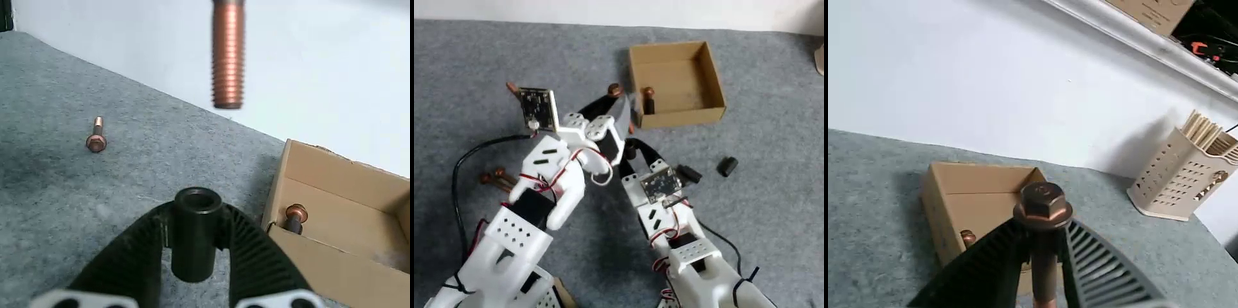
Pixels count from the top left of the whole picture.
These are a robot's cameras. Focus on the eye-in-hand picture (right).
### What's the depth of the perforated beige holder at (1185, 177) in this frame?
56.6cm

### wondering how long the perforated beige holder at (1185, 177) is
20.6cm

